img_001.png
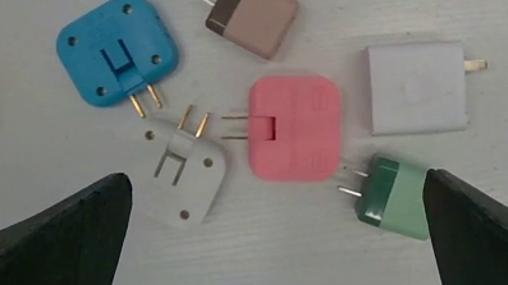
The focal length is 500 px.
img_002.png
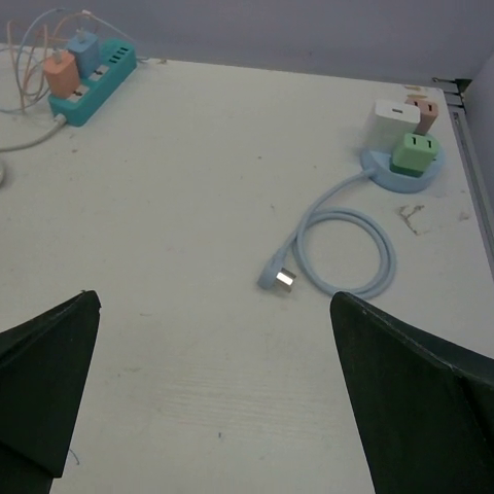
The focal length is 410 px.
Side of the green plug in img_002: right.
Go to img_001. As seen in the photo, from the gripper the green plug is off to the right.
